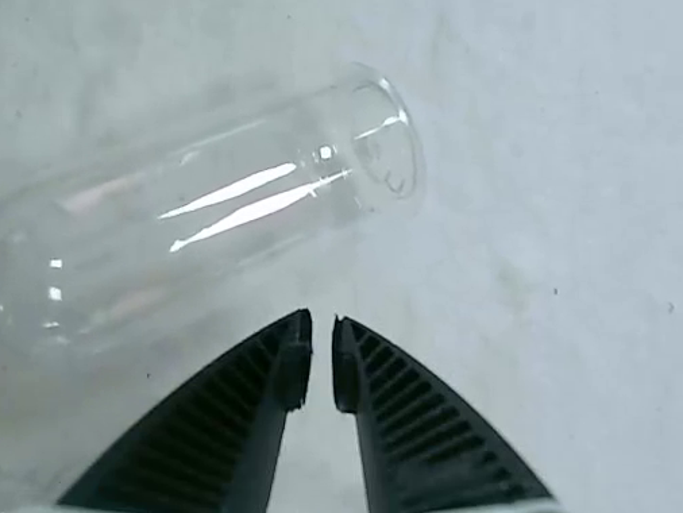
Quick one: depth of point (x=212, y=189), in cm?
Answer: 17.3
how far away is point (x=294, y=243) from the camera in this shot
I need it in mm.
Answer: 175
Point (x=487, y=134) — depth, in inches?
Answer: 8.0
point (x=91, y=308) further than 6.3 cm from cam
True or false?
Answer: True
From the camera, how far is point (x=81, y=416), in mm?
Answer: 149
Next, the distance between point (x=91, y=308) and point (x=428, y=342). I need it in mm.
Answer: 92
